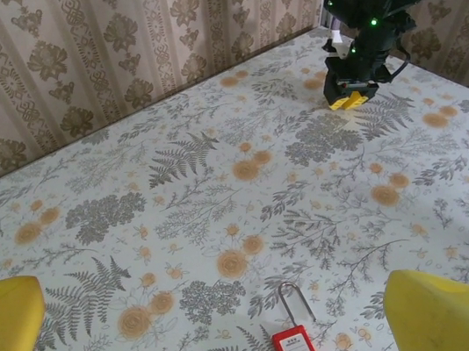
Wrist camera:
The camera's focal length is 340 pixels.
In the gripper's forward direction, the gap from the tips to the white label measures 18.1 cm.
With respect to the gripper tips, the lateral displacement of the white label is 9.5 cm right.
